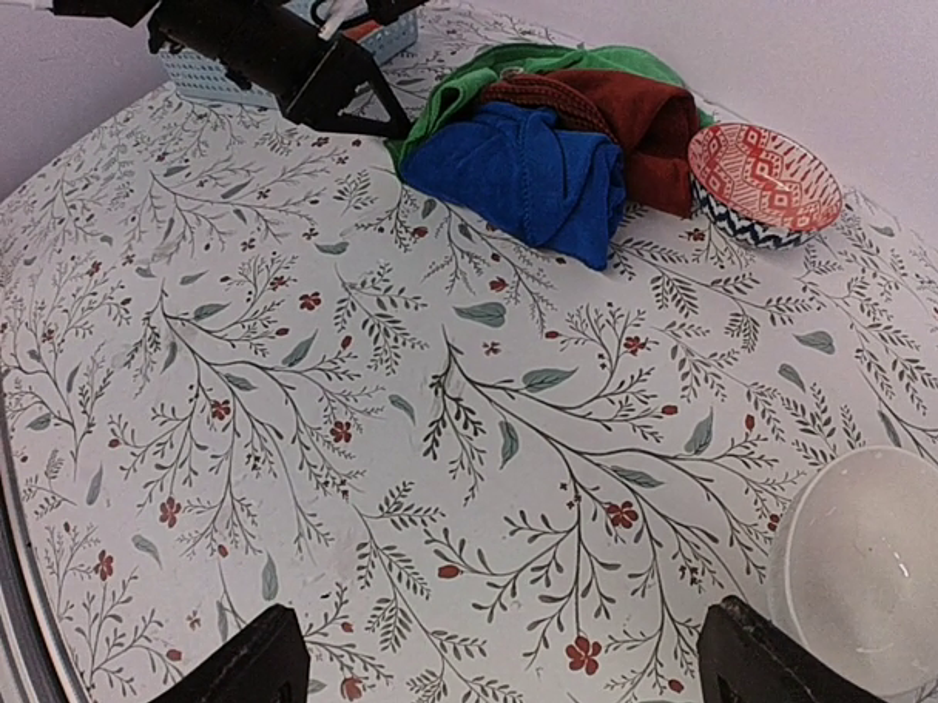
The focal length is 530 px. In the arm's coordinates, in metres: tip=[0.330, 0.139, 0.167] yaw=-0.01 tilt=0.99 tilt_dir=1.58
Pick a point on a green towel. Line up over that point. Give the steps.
Green towel: at (454, 93)
Going straight down, the gripper lands at: (513, 647)
Error right in the image ~ -0.030 m
Error up in the image ~ 0.345 m
Image right, in the arm's axes = (cos(yaw), sin(yaw)) = (cos(-0.01), sin(-0.01)) = (1.000, -0.010)
Image up, in the arm's axes = (-sin(yaw), cos(yaw)) = (0.010, 1.000)
Move = error right * image right + error up * image up = -0.030 * (1.000, -0.010) + 0.345 * (0.010, 1.000) = (-0.027, 0.345) m
New position = tip + move = (0.330, 0.139) + (-0.027, 0.345) = (0.303, 0.484) m
Distance to move = sqrt((-0.027)**2 + 0.345**2) = 0.346 m
Lined up before moving (within 0.02 m)? 0.346 >= 0.02, so no
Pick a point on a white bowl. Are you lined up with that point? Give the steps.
White bowl: at (872, 563)
Going straight down, the gripper lands at: (513, 647)
Error right in the image ~ 0.193 m
Error up in the image ~ 0.017 m
Image right, in the arm's axes = (cos(yaw), sin(yaw)) = (cos(-0.01), sin(-0.01)) = (1.000, -0.010)
Image up, in the arm's axes = (-sin(yaw), cos(yaw)) = (0.010, 1.000)
Move = error right * image right + error up * image up = 0.193 * (1.000, -0.010) + 0.017 * (0.010, 1.000) = (0.193, 0.015) m
New position = tip + move = (0.330, 0.139) + (0.193, 0.015) = (0.523, 0.154) m
Distance to move = sqrt(0.193**2 + 0.015**2) = 0.194 m
Lined up (within 0.02 m)? 0.194 >= 0.02, so no
